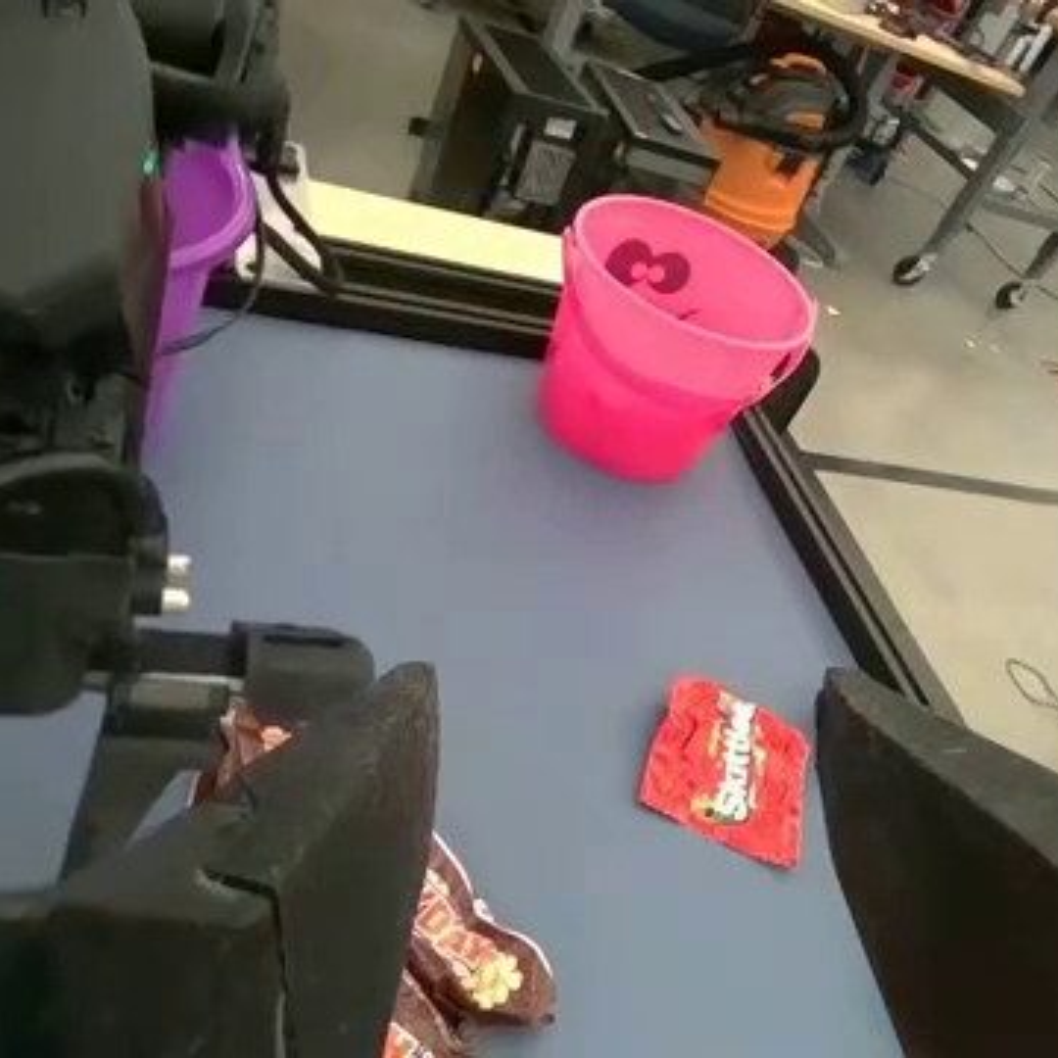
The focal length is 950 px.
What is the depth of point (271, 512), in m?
0.44
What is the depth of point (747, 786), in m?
0.42
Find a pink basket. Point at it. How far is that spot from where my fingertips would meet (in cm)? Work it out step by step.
Where the fingertips would meet: at (637, 698), depth: about 10.9 cm
Pink basket: at (671, 333), depth: about 48.1 cm
Ahead = object depth - fingertip depth = 48.1 - 10.9 = 37.2 cm
Right of the fingertips: about 5.4 cm
Down from the fingertips: about -12.1 cm
Total distance = sqrt(ahead^2 + right^2 + down^2) = sqrt(37.2^2 + 5.4^2 + (-12.1)^2) = 39.5 cm
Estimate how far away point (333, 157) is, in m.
2.65
